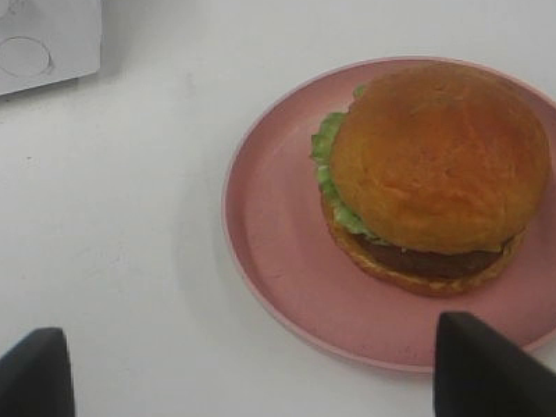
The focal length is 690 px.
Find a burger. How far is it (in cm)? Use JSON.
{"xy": [438, 174], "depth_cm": 31.0}
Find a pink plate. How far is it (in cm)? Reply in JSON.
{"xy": [282, 256], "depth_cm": 40.5}
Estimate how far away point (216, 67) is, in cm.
51.3
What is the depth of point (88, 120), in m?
0.498
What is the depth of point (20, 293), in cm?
42.1
